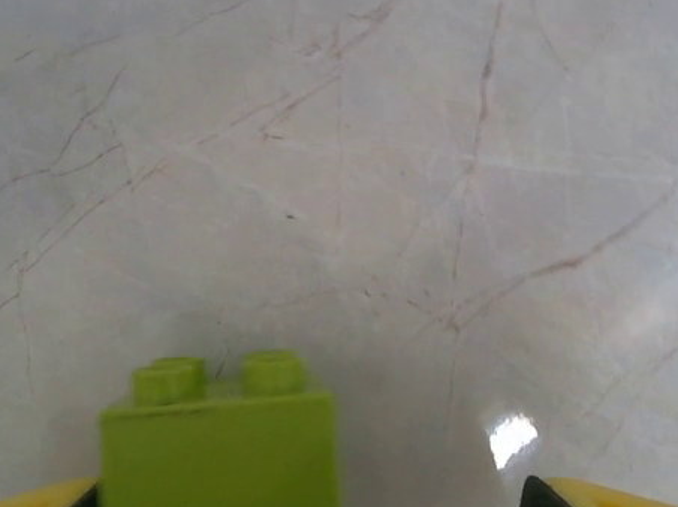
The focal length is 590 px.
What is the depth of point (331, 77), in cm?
11.2
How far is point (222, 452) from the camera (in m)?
0.08
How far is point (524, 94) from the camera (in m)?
0.12
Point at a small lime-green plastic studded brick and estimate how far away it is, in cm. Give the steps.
Pixel: (208, 461)
Edges: (102, 459), (335, 439)
Span in pixels = sqrt((335 - 102)**2 + (459 - 439)**2) = 234 px
Real span ~ 3.1 cm
Depth = focal length * real span / span in pixels = 590 * 3.1 / 234 = 7.8 cm
